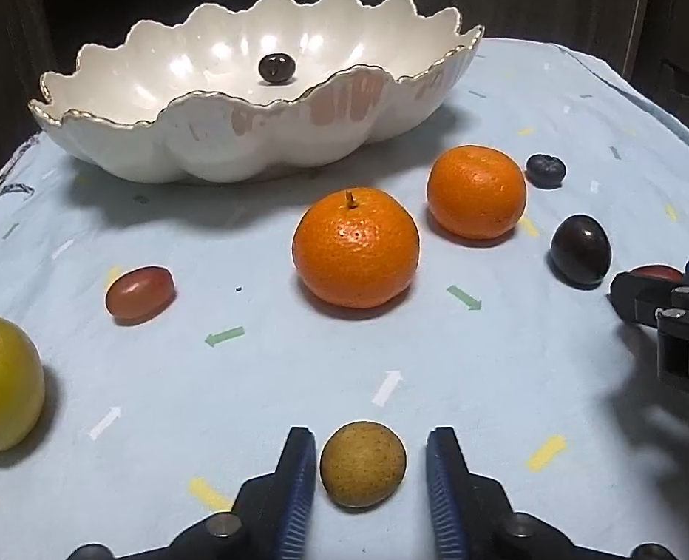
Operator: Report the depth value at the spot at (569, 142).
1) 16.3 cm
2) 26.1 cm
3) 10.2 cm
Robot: 2
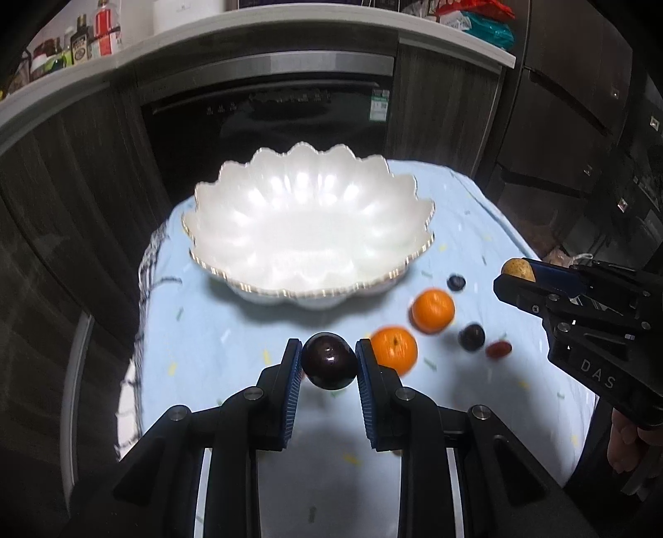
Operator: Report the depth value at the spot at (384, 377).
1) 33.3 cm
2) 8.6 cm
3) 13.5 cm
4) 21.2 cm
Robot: 2
